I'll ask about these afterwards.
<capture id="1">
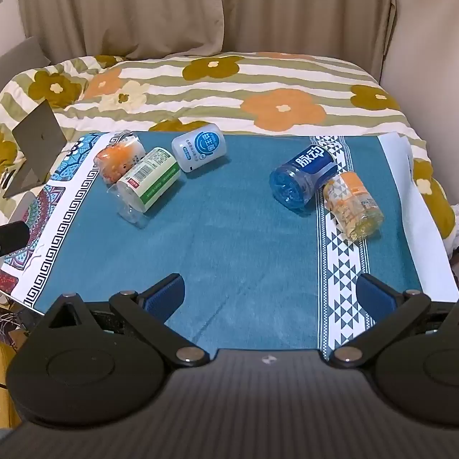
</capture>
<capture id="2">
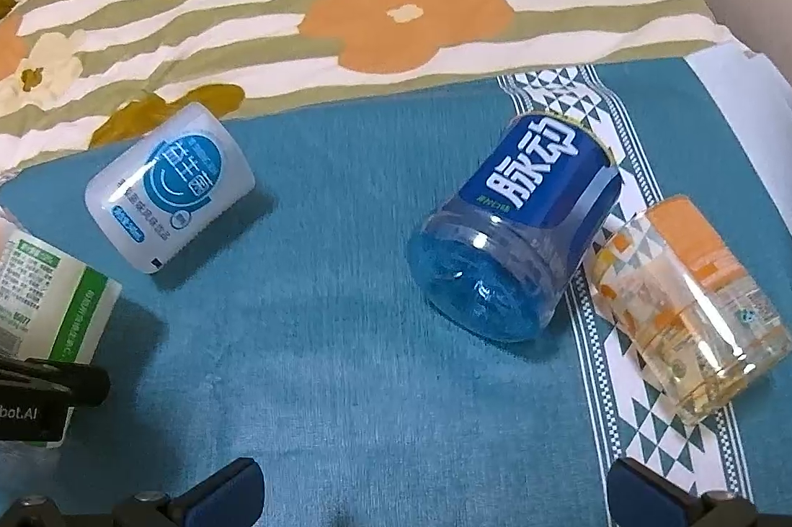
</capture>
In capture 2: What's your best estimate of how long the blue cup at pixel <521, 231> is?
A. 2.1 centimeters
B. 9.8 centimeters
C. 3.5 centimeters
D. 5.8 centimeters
B.

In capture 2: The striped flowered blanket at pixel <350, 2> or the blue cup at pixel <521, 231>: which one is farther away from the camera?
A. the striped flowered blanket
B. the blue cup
A.

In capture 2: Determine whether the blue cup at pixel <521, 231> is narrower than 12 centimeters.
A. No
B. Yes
B.

